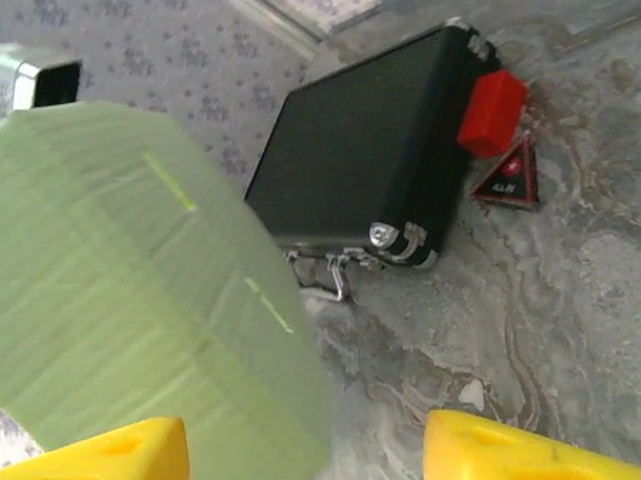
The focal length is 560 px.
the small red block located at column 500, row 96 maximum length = 7 centimetres
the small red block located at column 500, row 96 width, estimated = 4 centimetres
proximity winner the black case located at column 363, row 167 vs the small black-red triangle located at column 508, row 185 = the small black-red triangle
